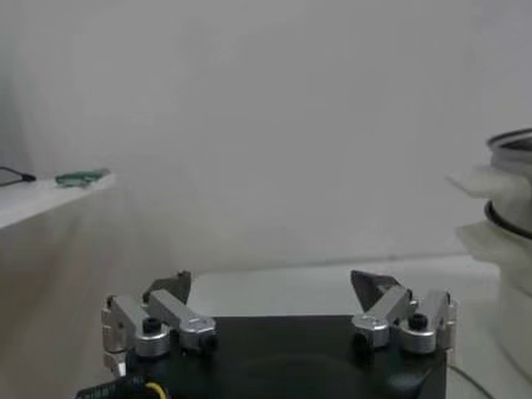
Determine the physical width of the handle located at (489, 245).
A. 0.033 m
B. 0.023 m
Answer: A
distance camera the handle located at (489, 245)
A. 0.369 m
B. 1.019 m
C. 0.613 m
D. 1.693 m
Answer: A
